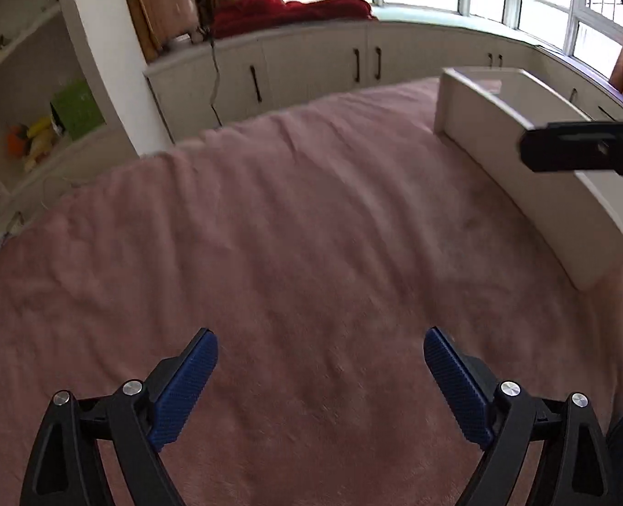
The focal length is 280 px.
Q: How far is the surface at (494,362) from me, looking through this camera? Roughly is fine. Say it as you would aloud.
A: eighteen centimetres
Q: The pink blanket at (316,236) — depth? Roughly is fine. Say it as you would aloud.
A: twenty-six centimetres
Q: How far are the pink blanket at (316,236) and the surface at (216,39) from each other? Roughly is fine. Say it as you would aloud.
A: eighty-four centimetres
